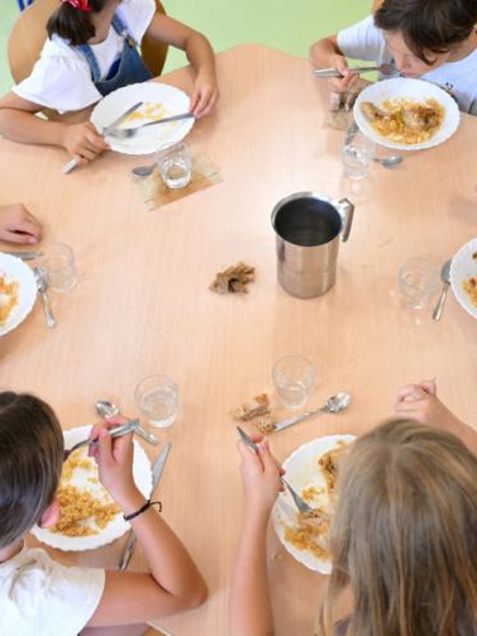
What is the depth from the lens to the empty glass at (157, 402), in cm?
135.7
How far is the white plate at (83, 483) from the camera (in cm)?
124.1
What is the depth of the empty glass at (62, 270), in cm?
153.9
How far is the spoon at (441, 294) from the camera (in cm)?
150.0
